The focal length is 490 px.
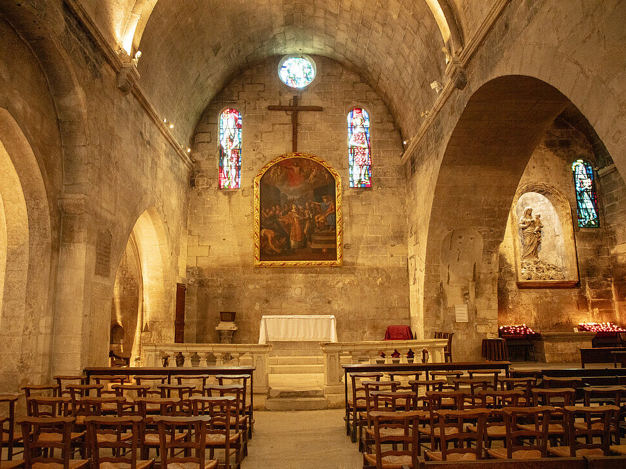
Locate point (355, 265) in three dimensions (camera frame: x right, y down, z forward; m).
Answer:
(1.15, 0.84, 13.20)

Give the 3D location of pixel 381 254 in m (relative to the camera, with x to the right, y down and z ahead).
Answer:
(1.85, 0.55, 13.28)

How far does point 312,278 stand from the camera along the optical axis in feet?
43.1

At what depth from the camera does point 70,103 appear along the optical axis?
278 inches

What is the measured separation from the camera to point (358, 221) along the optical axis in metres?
13.4

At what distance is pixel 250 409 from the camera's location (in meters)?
5.94

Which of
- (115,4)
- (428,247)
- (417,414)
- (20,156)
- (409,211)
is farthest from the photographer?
(409,211)

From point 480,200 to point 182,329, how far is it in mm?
7836

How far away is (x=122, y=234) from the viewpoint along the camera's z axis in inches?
335

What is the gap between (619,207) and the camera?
43.1ft

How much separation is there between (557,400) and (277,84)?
1090 centimetres

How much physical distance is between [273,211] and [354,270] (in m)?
2.73

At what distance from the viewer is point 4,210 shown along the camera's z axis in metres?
6.67

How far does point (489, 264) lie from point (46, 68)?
9383 mm

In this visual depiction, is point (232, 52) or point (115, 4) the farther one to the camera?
point (232, 52)

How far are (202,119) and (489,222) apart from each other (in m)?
8.27

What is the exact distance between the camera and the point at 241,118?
14.0 metres

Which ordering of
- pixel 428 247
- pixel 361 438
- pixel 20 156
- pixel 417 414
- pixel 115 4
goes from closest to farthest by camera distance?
pixel 417 414 → pixel 361 438 → pixel 20 156 → pixel 115 4 → pixel 428 247

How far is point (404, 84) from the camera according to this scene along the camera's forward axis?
1211cm

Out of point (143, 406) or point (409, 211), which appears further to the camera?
point (409, 211)

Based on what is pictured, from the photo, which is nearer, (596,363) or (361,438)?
(361,438)

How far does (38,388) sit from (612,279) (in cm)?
1332

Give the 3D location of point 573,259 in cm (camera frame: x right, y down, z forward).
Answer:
(682, 66, 1308)
